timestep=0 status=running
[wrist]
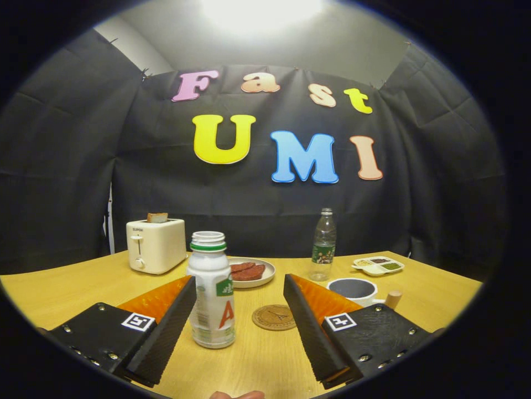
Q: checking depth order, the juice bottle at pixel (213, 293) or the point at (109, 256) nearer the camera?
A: The juice bottle at pixel (213, 293)
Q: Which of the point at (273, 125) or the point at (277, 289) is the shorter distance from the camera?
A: The point at (277, 289)
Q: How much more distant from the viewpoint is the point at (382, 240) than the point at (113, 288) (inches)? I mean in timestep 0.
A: 25.1 in
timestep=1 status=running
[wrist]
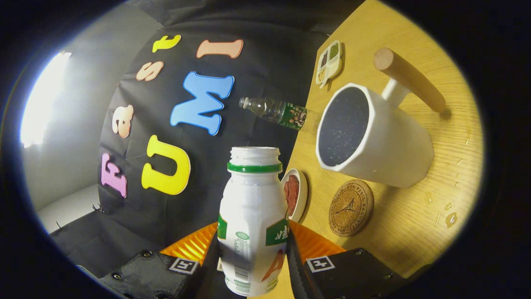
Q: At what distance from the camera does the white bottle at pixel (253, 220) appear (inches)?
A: 3.2 in
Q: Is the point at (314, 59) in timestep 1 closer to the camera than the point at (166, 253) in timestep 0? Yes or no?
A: No
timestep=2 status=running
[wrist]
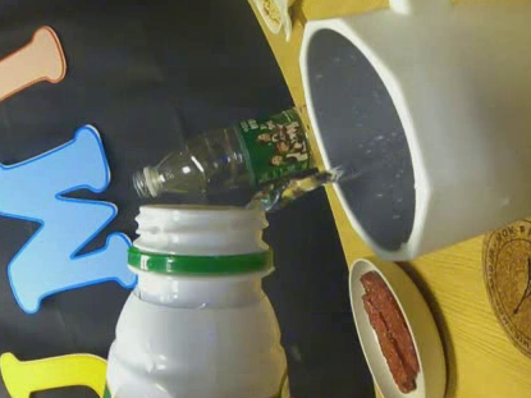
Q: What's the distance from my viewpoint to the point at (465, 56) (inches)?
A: 3.0 in
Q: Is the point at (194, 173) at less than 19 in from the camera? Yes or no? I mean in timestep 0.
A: No
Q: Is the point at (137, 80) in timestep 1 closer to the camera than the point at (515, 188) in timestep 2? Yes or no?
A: No
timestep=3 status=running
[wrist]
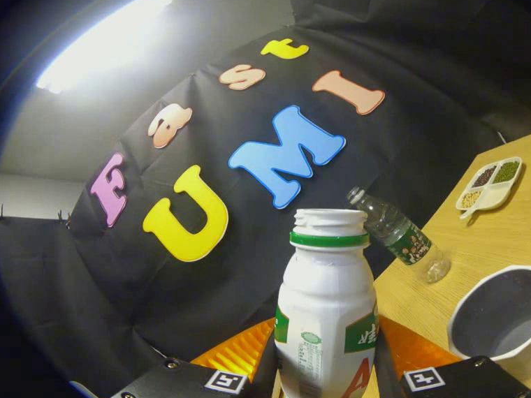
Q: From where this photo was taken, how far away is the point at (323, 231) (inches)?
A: 3.4 in
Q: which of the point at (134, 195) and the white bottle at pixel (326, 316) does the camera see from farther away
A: The point at (134, 195)
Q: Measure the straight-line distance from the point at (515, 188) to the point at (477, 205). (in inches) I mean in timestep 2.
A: 0.5 in
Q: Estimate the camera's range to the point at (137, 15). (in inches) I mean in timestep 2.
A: 31.2 in
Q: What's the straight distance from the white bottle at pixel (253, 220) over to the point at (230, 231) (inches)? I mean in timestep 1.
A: 0.8 in
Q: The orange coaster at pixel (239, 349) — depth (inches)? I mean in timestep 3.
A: 3.5 in
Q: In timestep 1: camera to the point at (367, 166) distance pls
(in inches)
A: 2.9 in
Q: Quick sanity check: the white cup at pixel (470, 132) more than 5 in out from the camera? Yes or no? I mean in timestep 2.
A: No
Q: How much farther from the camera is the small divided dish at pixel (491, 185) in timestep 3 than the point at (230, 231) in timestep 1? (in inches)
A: 7.4 in
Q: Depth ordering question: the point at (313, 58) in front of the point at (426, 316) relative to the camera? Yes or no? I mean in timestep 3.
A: No
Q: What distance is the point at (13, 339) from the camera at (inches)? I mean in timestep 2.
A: 28.1 in
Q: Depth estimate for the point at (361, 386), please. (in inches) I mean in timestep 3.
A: 2.9 in
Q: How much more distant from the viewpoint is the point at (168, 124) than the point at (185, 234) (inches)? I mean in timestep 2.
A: 26.6 in
